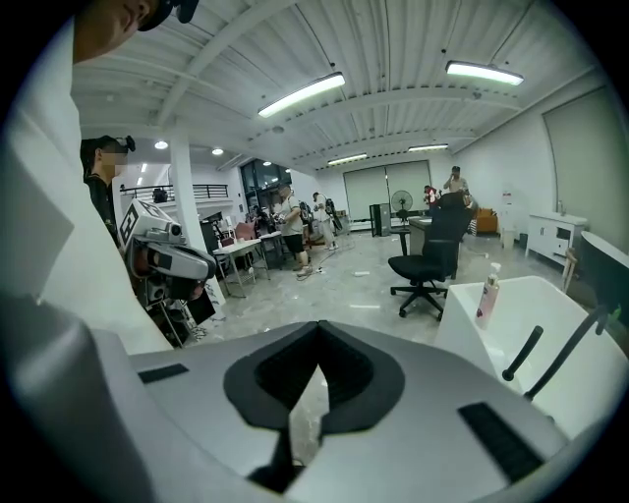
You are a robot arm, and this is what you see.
Tell me which of the surface at [291, 261] and the surface at [235, 293] is more distant from the lens. The surface at [291, 261] is more distant.
Depth of the surface at [222, 312] from the viewer? Roughly 1.62m from the viewpoint.
Distance, the surface at [190, 332] to the surface at [281, 153]? Close to 4.37m.
Estimate depth: the surface at [190, 332]. Approximately 1.24m.
checking depth order, the surface at [269, 245] or the surface at [353, 290] nearer the camera? That would be the surface at [353, 290].
Need depth of the surface at [281, 153] from the camera. Roughly 3.65m.
